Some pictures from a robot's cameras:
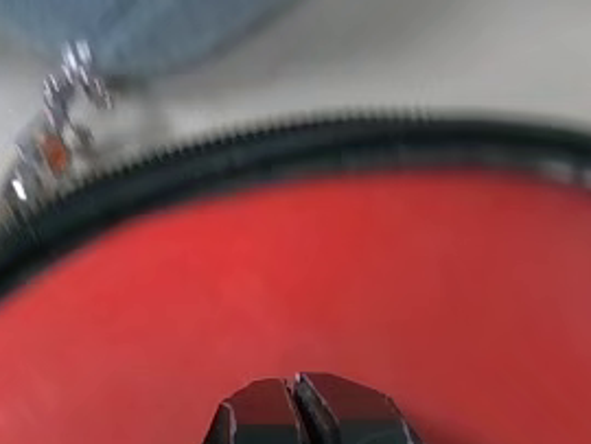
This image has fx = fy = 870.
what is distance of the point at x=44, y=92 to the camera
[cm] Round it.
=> 17
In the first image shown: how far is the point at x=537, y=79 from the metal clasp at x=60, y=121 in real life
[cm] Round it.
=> 9
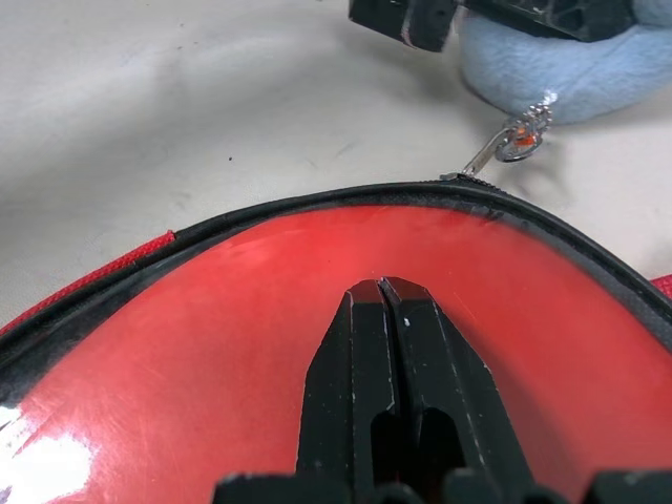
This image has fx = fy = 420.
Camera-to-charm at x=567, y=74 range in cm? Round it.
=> 14
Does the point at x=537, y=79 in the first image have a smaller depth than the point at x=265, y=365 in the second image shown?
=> No
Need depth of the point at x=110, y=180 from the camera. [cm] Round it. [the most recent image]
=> 16
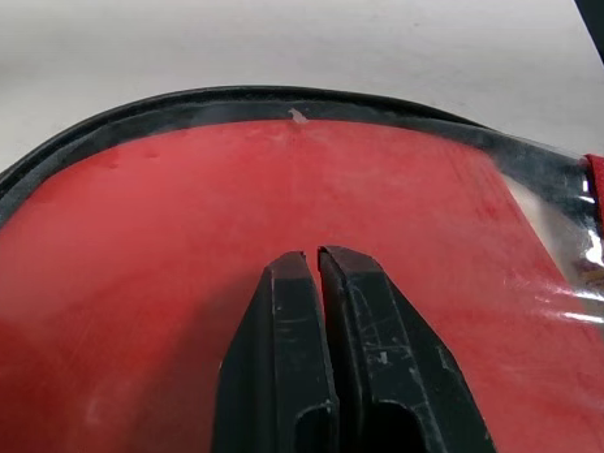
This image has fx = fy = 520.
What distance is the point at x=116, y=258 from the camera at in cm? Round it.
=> 11
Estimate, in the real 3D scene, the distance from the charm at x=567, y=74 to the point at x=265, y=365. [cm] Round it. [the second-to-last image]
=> 14
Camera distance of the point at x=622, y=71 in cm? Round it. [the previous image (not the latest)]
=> 14
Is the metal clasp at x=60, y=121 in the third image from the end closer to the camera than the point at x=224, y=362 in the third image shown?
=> No
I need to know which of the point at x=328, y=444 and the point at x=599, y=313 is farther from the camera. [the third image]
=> point at x=599, y=313
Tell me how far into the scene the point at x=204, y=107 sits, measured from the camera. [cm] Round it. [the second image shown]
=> 18
